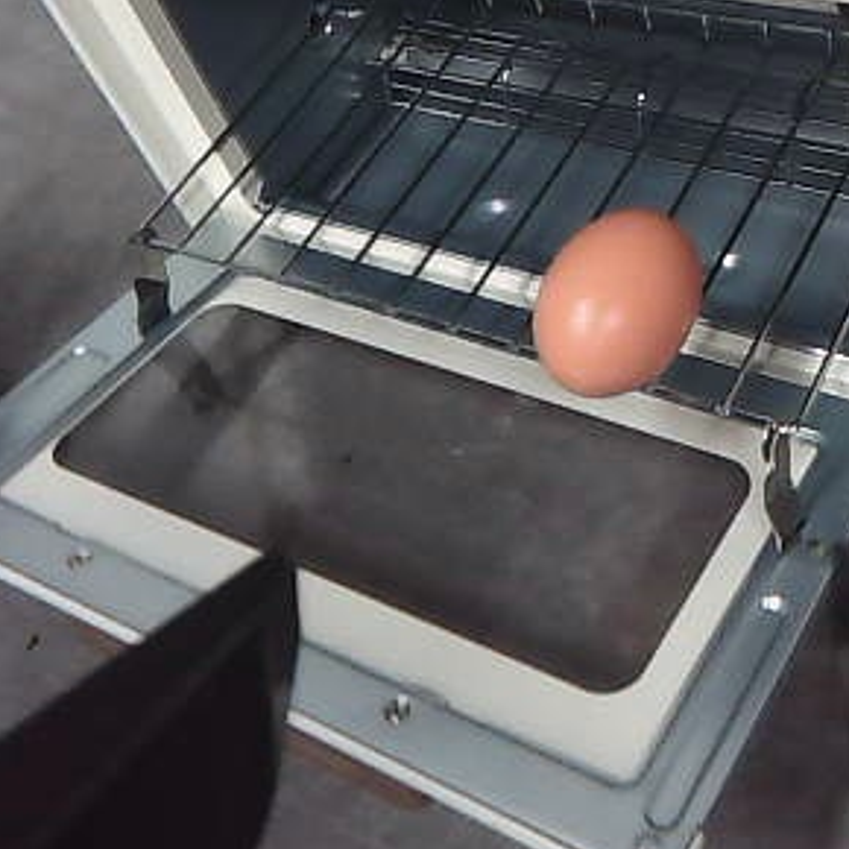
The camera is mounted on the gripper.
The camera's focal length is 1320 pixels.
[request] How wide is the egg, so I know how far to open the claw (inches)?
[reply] 1.7 in
